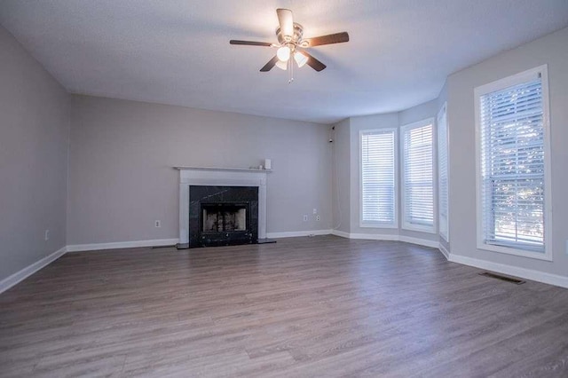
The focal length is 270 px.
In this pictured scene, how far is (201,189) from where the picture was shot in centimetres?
500

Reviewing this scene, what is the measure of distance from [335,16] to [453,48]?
5.04ft

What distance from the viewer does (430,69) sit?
3557mm

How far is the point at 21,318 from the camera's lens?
6.74ft

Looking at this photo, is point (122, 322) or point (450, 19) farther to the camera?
point (450, 19)

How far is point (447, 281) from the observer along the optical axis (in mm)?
2895

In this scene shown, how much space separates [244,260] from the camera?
388 centimetres

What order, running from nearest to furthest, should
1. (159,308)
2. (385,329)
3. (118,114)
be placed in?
(385,329)
(159,308)
(118,114)

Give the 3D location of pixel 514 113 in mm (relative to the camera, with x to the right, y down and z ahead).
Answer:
(2611, -860, 3090)

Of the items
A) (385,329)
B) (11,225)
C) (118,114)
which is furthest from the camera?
(118,114)

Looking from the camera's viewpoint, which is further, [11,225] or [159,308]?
[11,225]

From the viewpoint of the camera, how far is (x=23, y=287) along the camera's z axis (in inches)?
107

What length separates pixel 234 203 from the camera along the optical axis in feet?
17.2

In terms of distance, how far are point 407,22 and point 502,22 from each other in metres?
0.89

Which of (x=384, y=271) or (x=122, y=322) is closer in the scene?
(x=122, y=322)

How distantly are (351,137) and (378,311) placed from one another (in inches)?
163

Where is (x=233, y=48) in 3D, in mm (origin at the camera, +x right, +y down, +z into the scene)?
(-551, -1546, 2996)

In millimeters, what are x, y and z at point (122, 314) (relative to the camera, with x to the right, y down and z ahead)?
(-1265, 981, 2129)

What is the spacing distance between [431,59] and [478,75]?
0.70 meters

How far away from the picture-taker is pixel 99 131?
4496 mm

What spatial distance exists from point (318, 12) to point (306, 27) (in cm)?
22

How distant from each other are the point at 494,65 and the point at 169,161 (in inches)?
196

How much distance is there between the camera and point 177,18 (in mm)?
2477
